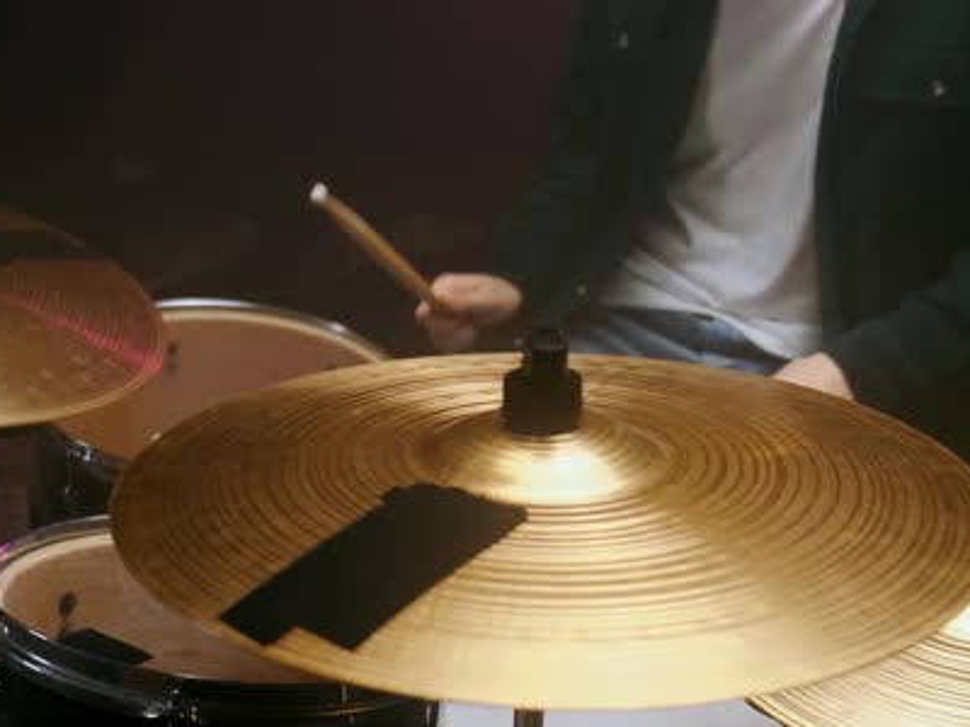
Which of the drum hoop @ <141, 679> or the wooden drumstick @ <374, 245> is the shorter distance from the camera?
the drum hoop

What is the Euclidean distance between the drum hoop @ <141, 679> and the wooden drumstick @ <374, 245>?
45.0cm

